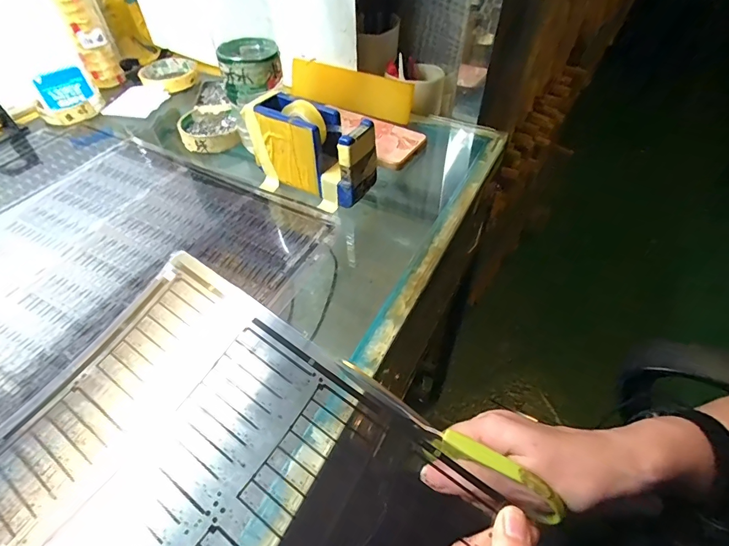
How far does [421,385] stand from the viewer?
43.95 inches

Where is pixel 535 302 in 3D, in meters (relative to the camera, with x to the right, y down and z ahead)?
(0.600, 0.105, 1.421)

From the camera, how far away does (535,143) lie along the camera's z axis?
114.0cm

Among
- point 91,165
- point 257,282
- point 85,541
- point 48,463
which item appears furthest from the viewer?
point 91,165

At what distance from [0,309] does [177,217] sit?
0.166m

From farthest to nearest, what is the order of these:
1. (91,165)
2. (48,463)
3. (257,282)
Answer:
(91,165)
(257,282)
(48,463)

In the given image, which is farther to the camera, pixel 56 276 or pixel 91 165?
pixel 91 165

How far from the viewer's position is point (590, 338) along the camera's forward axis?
1.300 meters

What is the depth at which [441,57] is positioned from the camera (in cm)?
59.4

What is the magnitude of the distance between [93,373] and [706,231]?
1832 mm

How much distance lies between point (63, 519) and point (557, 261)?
1471 millimetres

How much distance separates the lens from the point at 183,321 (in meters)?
0.304

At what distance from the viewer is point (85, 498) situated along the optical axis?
246 millimetres

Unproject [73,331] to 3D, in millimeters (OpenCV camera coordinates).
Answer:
(-237, 47, 329)

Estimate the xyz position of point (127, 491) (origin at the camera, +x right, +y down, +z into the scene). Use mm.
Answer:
(-145, 133, 247)

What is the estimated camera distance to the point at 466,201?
44.8 cm

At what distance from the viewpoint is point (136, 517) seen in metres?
0.238

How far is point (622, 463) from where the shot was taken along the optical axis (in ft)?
0.799

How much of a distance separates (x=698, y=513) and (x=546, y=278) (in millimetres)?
1227

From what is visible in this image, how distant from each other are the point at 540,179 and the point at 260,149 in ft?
3.313

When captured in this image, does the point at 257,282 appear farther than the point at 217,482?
Yes

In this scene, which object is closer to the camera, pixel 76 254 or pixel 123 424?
pixel 123 424

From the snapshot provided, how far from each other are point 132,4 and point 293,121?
20.69 inches
